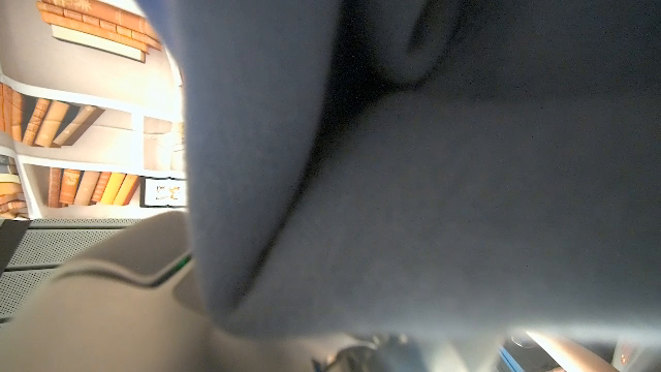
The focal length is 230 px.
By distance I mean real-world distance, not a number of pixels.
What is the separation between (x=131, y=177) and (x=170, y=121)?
0.16m

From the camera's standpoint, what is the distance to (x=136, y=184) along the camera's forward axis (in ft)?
1.70

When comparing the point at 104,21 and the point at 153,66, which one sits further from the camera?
the point at 153,66

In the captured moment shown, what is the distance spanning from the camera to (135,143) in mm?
462

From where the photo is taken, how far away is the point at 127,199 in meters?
0.54

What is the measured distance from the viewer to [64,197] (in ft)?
1.59

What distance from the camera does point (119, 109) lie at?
1.366 ft

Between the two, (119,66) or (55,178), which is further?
(55,178)

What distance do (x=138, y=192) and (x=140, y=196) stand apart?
1.3 cm

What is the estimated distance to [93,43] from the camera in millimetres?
350

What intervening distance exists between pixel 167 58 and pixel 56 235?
1271 mm

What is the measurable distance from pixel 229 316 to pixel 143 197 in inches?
25.39

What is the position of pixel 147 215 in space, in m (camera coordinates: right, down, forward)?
(-0.453, 0.056, 0.580)

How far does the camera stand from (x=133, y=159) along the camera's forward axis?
0.48 metres

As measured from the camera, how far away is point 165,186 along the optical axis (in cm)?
54.8

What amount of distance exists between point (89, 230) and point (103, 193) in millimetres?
933

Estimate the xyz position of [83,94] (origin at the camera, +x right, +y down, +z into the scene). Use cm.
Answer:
(-40.8, -15.1, 38.5)

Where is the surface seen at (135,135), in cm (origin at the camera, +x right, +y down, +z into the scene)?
(-37.8, -10.2, 45.5)

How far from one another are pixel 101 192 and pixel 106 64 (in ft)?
0.89

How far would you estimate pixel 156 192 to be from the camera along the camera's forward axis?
0.55m

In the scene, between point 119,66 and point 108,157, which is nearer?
point 119,66

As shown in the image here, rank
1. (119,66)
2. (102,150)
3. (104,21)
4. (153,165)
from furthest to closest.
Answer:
(153,165) → (102,150) → (119,66) → (104,21)

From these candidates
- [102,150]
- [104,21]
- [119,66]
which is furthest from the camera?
[102,150]
